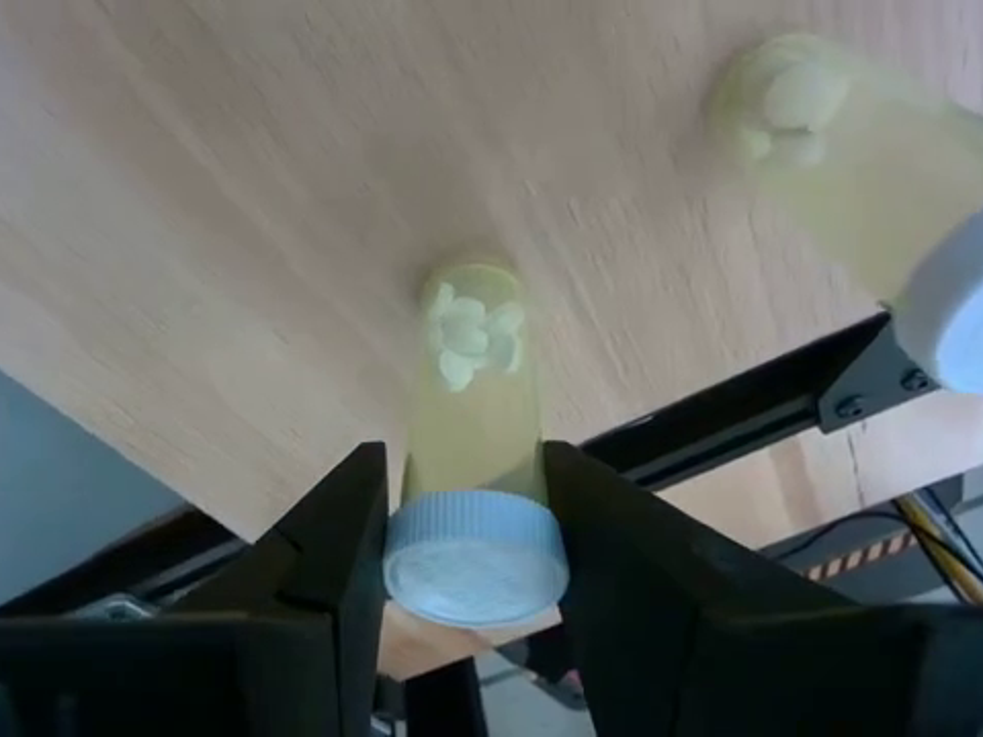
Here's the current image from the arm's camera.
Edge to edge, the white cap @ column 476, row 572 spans 1 inch.
